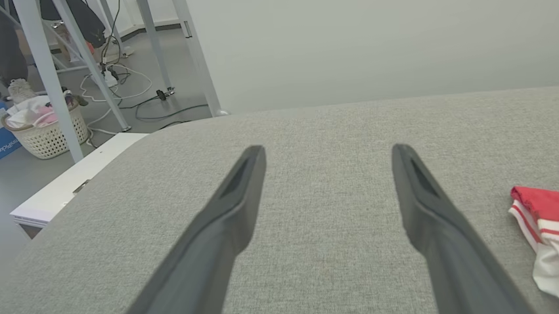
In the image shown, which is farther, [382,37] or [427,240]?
[382,37]

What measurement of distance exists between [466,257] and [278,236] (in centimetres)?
21.3

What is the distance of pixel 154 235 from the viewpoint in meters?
0.307

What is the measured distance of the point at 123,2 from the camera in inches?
111.28

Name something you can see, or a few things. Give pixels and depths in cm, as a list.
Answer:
- laundry basket (45, 129): 127.5 cm

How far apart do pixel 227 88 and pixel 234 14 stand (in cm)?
17.2

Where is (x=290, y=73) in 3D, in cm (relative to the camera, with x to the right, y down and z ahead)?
(2.4, -18.2, 68.4)

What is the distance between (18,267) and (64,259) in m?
0.055

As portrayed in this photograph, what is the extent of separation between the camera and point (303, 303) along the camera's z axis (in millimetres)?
220

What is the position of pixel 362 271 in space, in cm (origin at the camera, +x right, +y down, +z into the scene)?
(5.9, 8.0, 22.6)

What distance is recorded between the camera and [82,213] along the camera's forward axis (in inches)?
14.78

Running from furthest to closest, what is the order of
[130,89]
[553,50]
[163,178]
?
[130,89] → [553,50] → [163,178]

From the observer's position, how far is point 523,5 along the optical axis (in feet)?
1.618

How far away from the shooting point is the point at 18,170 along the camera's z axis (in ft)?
4.533

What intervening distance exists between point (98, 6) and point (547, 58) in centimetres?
278.8

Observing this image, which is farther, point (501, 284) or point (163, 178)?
point (163, 178)

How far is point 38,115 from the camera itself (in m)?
1.284

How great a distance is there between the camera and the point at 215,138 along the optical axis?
1.423ft
